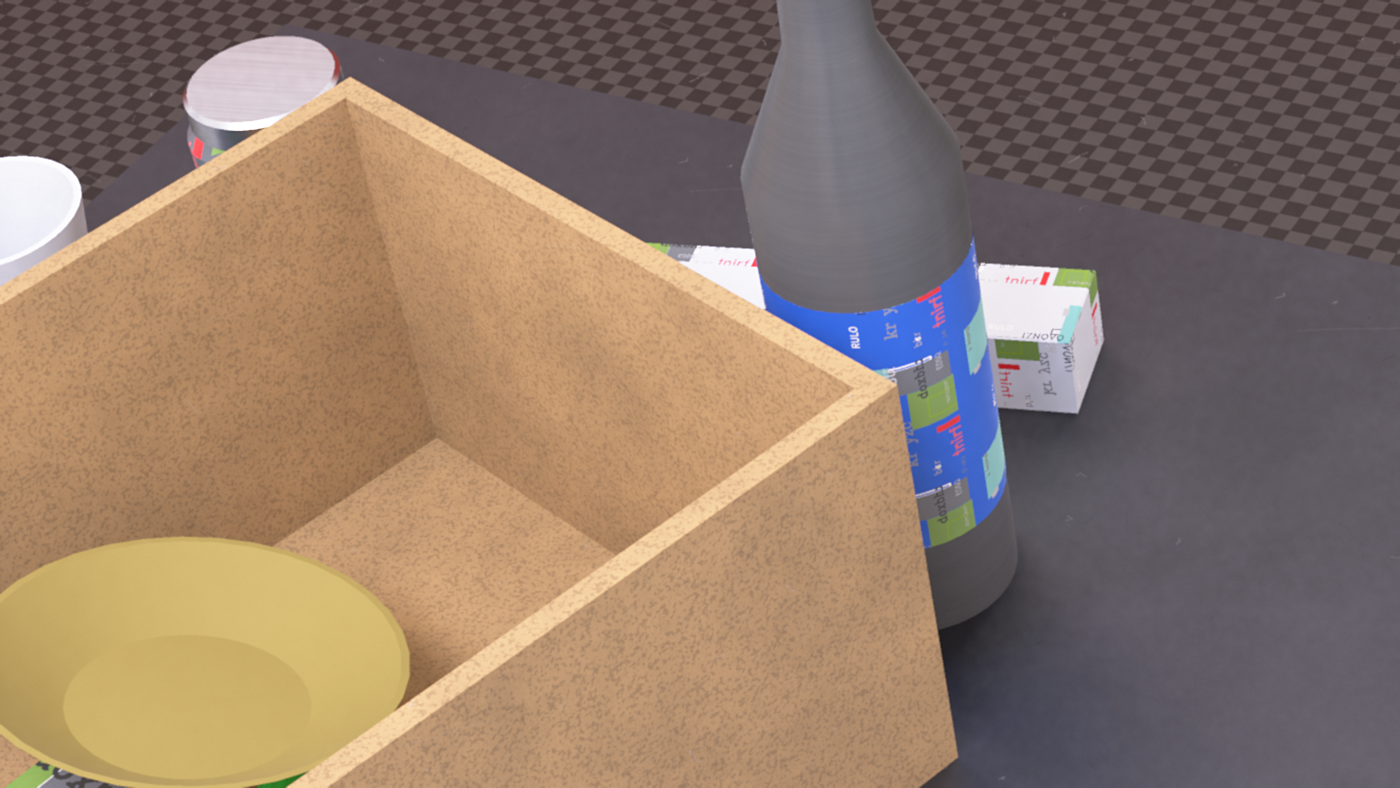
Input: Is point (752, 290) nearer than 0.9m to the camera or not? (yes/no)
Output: No
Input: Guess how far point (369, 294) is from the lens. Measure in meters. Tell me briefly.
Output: 1.39m.
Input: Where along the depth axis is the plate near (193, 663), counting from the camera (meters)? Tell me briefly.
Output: About 1.28m.
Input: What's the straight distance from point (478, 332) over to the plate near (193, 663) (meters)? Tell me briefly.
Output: Roughly 0.17m.
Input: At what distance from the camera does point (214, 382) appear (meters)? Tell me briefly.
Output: Its depth is about 1.36m.
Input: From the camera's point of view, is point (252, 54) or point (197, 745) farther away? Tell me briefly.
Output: Point (252, 54) is further.
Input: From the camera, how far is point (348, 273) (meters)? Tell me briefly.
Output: The camera is 1.38m from point (348, 273).
